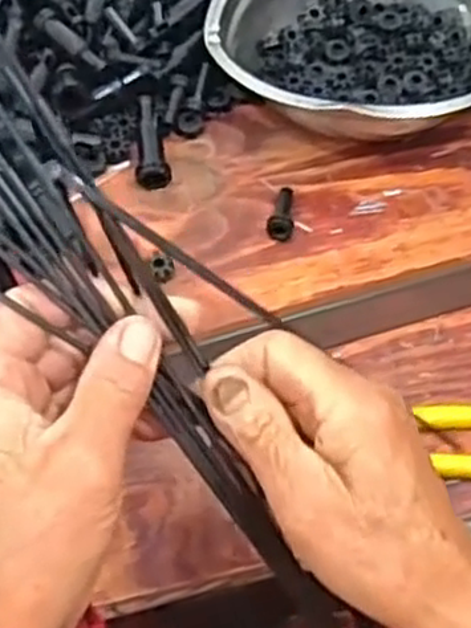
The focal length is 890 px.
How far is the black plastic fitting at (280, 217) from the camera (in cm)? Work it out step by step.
Endpoints: (282, 187), (282, 242)
Physical span ≈ 3.7 cm
Apparent span = 242 − 187 = 55 px
Distance = focal length × physical span / apparent span = 890 × 3.7 / 55 = 59.9 cm
